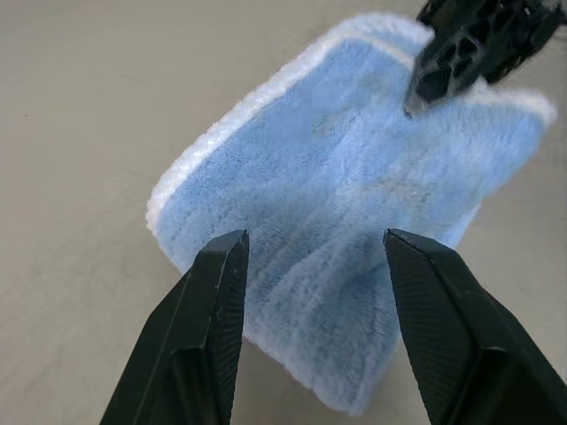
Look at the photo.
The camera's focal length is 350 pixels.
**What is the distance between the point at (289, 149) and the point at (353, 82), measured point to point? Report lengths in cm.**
4.6

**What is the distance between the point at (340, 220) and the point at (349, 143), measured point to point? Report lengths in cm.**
3.8

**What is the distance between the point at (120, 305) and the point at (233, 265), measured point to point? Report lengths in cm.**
10.2

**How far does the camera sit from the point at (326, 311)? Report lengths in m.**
0.109

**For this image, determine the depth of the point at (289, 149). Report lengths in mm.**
146

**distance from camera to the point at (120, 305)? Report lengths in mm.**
158

